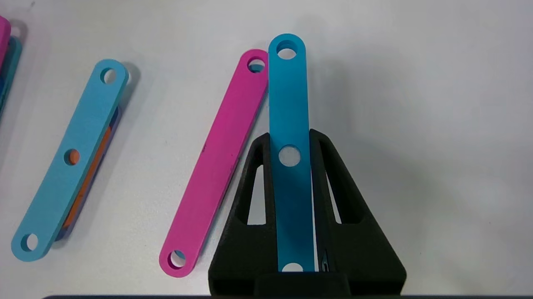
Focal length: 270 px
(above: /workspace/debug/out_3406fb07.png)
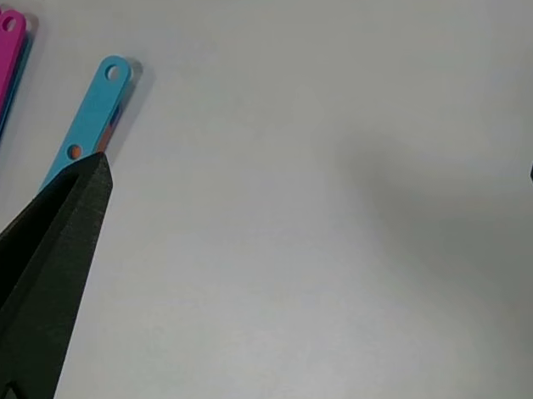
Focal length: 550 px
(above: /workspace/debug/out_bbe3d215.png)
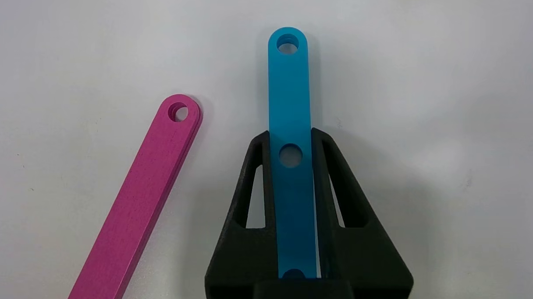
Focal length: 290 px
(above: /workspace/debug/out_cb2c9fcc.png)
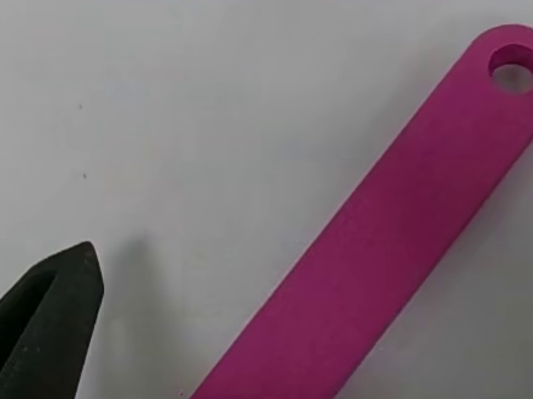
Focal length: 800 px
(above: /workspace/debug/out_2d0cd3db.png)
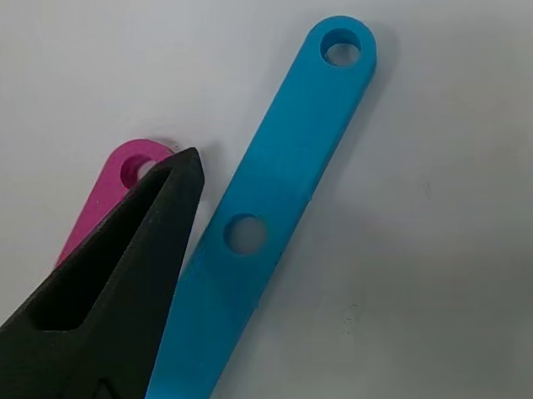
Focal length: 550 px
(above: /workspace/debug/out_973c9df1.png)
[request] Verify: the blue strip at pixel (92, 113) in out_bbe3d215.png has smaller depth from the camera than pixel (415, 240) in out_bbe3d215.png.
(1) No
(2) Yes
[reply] (1) No
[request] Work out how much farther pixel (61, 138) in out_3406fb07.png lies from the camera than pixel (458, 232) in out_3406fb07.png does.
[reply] 0.022m
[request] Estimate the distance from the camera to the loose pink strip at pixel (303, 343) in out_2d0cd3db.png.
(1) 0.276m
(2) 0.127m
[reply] (2) 0.127m
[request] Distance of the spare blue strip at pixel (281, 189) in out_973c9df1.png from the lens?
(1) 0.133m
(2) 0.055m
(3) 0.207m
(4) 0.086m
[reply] (1) 0.133m
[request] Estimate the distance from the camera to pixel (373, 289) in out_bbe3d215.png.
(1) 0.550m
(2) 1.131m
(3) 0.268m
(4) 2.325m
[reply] (3) 0.268m
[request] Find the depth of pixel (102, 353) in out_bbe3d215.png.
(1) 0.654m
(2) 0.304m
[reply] (2) 0.304m
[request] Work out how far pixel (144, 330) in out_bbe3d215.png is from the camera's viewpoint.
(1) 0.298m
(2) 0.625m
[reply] (1) 0.298m
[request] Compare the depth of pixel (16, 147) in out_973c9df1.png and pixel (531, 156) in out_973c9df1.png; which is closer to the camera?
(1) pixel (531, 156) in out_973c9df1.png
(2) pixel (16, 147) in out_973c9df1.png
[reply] (1) pixel (531, 156) in out_973c9df1.png
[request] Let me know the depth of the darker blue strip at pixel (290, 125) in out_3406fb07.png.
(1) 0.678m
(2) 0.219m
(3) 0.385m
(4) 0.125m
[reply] (4) 0.125m
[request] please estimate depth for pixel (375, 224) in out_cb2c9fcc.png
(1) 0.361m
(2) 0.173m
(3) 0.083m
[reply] (3) 0.083m
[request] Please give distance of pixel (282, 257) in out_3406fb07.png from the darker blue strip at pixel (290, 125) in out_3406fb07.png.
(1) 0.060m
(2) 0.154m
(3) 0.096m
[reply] (1) 0.060m
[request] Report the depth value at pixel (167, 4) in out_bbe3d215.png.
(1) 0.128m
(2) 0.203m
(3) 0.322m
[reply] (3) 0.322m
